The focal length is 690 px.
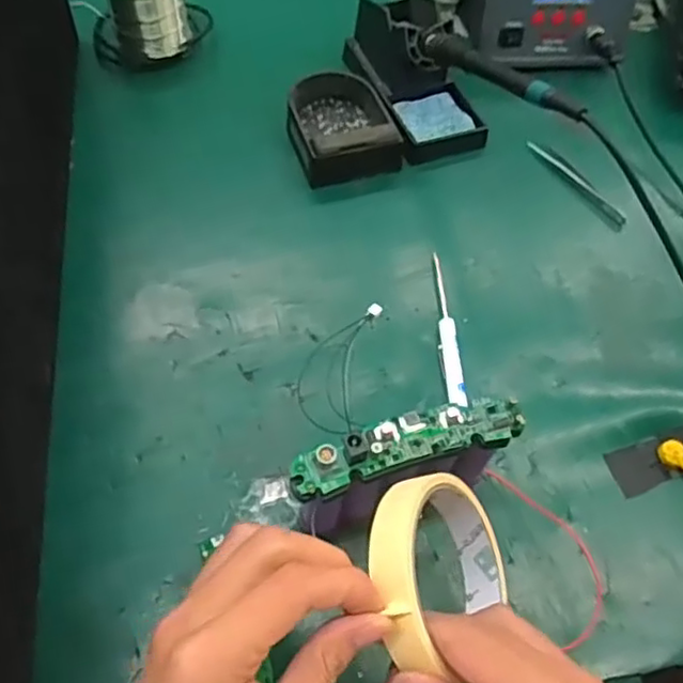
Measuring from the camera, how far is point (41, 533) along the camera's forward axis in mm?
375

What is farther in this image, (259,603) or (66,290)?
(66,290)

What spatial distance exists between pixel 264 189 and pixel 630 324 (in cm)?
28.8

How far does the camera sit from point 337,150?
1.706 feet

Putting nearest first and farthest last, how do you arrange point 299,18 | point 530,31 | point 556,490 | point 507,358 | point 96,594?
point 96,594
point 556,490
point 507,358
point 530,31
point 299,18

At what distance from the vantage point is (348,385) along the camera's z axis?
44.6cm

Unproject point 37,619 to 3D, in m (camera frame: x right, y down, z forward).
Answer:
(-0.155, 0.142, 0.349)

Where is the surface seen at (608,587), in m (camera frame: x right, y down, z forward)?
(0.149, 0.137, 0.385)

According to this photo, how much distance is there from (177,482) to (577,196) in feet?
1.240

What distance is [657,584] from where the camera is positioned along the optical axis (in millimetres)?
387

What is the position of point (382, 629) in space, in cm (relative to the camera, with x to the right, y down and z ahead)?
(1.6, 11.1, 26.6)

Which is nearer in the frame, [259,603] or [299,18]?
[259,603]

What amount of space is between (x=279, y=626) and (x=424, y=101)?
46.9 cm

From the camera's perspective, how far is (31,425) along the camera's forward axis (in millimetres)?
375

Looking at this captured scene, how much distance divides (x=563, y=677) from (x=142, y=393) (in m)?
0.288

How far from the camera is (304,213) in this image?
0.524 m

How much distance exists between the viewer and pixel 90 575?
364 millimetres

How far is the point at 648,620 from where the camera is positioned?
1.233 feet

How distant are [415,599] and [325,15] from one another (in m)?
0.718

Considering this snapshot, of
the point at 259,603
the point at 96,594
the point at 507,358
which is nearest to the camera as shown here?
the point at 259,603

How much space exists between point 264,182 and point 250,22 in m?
0.366

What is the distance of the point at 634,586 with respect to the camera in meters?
0.386

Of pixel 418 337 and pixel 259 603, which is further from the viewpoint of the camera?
pixel 418 337
